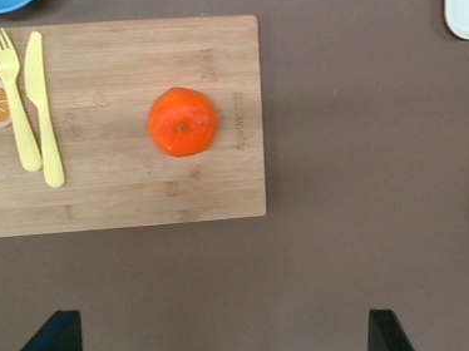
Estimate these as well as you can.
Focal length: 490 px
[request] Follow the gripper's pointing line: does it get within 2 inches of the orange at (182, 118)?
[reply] no
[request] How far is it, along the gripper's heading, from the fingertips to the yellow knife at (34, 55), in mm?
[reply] about 361 millimetres
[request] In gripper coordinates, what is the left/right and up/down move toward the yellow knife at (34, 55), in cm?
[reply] left by 22.8 centimetres, then up by 11.7 centimetres
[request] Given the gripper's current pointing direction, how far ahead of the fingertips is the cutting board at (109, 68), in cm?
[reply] about 37.4 centimetres
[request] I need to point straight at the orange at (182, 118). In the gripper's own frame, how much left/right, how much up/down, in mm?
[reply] left by 66 millimetres, then up by 52 millimetres
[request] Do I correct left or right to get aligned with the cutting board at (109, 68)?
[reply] left
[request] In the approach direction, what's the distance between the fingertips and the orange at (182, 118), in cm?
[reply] about 33.4 centimetres
